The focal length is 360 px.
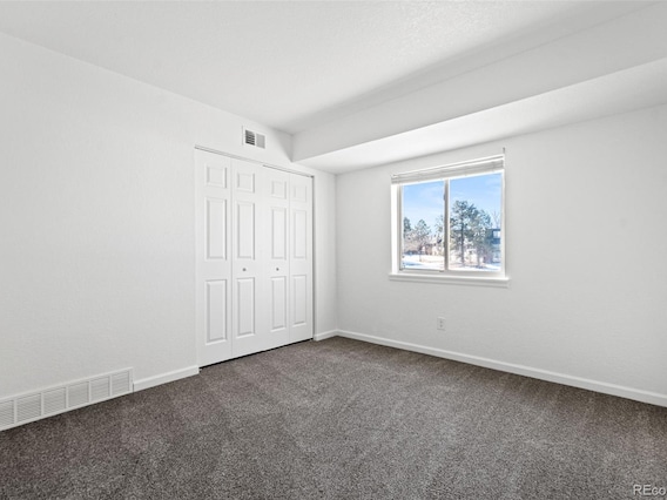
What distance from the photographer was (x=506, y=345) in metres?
3.41

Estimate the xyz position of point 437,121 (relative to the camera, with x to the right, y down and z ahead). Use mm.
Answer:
(869, -1074, 2978)

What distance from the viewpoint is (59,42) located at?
247 centimetres

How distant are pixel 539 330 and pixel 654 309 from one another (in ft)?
2.69

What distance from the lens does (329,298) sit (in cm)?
486

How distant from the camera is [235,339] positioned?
12.4 feet

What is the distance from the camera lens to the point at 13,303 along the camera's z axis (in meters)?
2.37

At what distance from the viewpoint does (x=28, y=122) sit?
2446 millimetres

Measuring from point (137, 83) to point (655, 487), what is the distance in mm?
4282

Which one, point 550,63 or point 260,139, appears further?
point 260,139

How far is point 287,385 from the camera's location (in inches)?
120

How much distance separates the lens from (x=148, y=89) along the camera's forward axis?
3.06m

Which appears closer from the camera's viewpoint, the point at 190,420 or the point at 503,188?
the point at 190,420

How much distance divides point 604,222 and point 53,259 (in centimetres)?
420

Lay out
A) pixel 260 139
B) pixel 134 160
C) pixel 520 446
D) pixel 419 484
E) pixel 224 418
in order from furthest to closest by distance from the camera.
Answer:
pixel 260 139 → pixel 134 160 → pixel 224 418 → pixel 520 446 → pixel 419 484

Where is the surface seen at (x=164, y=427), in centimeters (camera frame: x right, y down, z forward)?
(-110, 116, 233)

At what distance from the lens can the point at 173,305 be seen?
3215 mm

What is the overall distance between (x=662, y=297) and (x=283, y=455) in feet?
9.53

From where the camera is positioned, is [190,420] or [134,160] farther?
[134,160]

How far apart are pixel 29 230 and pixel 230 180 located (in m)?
1.74

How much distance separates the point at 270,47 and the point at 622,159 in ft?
9.24

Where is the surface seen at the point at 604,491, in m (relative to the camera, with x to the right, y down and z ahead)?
(1.29, 1.15, 1.70)

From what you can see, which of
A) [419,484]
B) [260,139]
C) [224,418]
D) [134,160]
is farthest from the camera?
[260,139]
